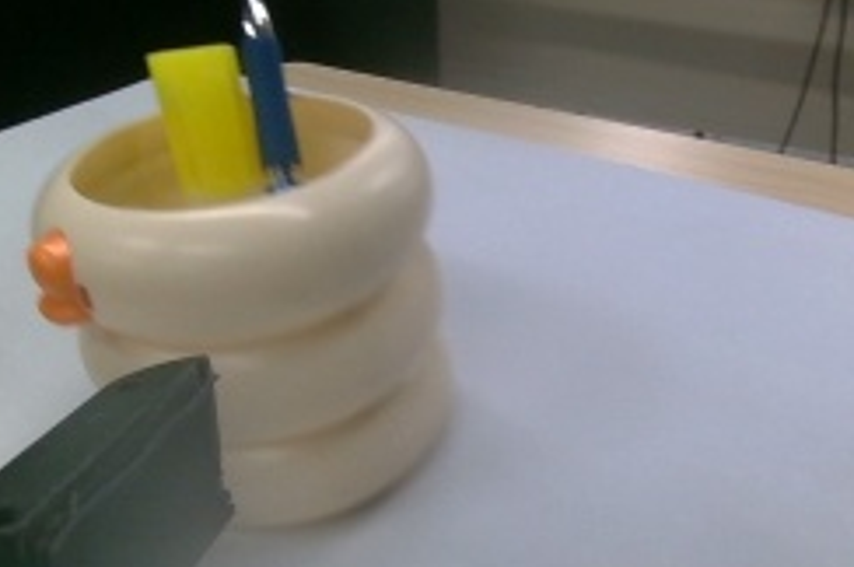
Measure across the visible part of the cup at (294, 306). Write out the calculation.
True span ≈ 9.3 cm
Opposite edges: (83, 348), (437, 279)
Span in the image = √((437 - 83)² + (348 - 279)²) = 361 px
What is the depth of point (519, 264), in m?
0.327
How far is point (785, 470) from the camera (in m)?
0.225
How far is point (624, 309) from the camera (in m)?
0.296
